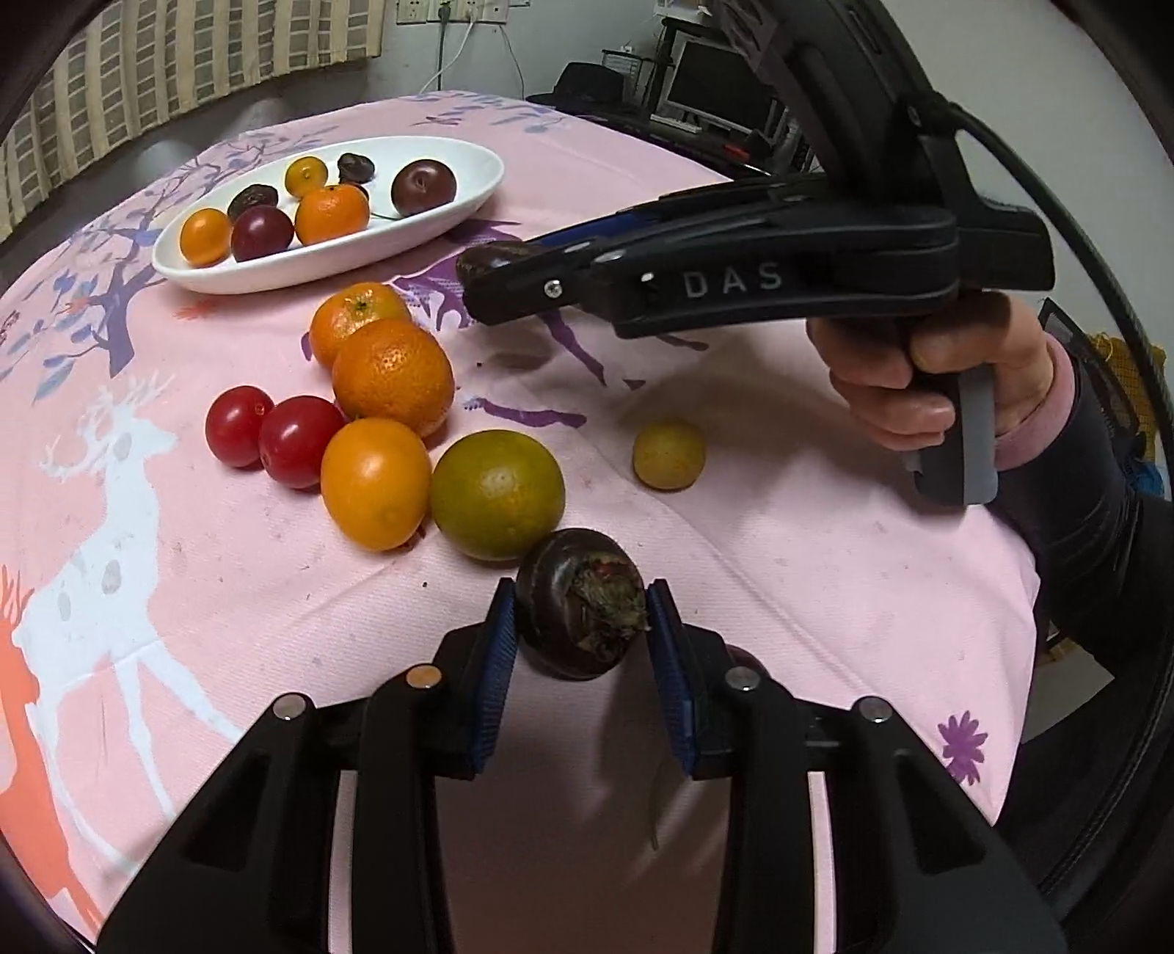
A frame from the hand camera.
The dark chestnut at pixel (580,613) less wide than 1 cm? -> no
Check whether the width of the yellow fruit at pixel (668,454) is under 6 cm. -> yes
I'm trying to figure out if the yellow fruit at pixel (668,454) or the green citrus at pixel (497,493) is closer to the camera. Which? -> The green citrus is nearer the lens.
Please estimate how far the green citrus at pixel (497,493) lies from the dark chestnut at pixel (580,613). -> 3.6 cm
